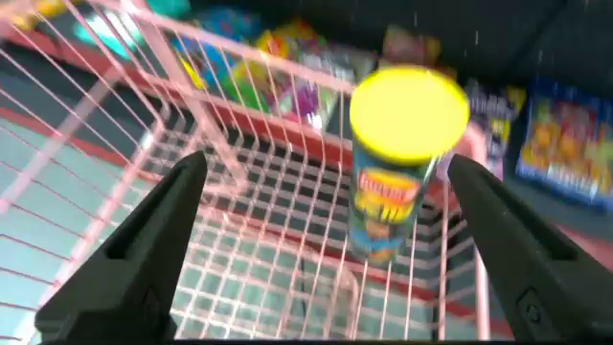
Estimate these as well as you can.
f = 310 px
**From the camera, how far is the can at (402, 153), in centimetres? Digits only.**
18.4

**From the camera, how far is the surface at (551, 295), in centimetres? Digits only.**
7.2

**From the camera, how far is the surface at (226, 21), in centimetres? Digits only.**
68.0

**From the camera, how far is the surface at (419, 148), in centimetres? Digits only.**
18.5

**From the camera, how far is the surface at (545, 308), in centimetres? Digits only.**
7.5

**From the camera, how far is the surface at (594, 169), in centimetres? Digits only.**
52.1

